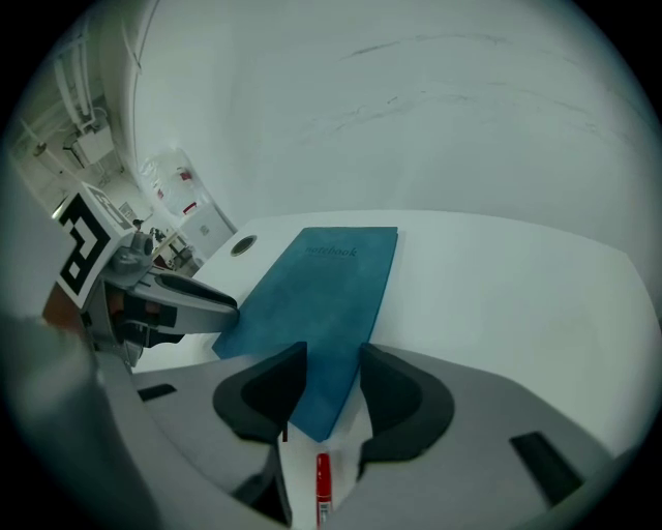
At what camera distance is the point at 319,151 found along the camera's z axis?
0.40 metres

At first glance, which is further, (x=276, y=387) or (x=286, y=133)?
(x=286, y=133)

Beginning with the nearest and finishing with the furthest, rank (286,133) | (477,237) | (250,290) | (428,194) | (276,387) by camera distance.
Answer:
1. (276,387)
2. (477,237)
3. (250,290)
4. (428,194)
5. (286,133)

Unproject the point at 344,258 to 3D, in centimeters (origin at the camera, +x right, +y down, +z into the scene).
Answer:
(1.2, -0.8, 16.2)

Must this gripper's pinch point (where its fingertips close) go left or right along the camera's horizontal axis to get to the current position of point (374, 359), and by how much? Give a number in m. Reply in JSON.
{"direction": "right", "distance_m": 0.032}

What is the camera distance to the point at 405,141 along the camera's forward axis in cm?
28.8

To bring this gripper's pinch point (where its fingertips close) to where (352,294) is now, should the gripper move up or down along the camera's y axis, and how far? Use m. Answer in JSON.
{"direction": "up", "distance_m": 0.027}

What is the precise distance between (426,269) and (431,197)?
0.32 metres

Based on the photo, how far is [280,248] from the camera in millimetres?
252

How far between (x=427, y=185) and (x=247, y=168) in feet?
2.22

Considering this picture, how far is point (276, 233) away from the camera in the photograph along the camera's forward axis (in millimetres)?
300

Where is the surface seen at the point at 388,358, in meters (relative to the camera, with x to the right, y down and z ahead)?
(0.031, 0.052, 0.078)

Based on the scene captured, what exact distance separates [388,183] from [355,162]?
108 millimetres

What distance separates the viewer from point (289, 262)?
19.5 cm

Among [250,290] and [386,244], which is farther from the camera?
[250,290]

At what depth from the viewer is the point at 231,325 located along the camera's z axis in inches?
5.72

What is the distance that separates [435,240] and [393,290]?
0.09 metres

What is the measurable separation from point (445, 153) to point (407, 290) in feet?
1.17

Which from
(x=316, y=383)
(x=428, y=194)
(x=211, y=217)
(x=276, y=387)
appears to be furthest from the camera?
(x=211, y=217)

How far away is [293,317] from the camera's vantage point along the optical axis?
14.1cm

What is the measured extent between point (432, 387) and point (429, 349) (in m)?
0.06

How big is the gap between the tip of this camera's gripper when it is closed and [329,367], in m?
0.03

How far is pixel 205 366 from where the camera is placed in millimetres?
55

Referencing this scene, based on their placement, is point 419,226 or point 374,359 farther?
point 419,226

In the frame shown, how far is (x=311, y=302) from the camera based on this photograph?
0.14 metres

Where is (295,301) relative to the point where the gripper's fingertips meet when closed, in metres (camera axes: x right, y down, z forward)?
(-0.030, -0.018, 0.042)

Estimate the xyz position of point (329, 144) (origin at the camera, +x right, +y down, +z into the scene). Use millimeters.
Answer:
(-11, -338, 370)
